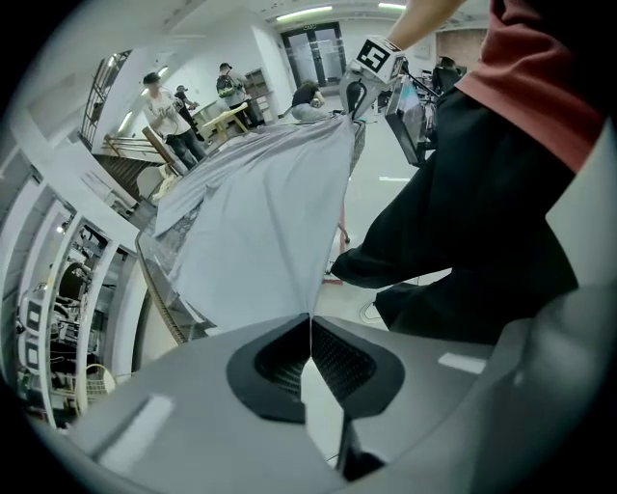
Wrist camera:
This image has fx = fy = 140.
Can you tell how far the point at (237, 139) is from the camera? Use cm. Return JSON. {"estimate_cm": 49.6}
When you look at this photo, can you tell me which of the two, the point at (242, 115) or the point at (403, 182), is positioned farther away from the camera that took it? Return JSON. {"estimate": "point at (242, 115)"}
Does the point at (324, 312) sit beyond the 170 centimetres mark from the camera? Return JSON. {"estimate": false}
What distance separates the point at (324, 312) from the point at (340, 315)? Use cm. Return JSON. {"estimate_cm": 8.4}
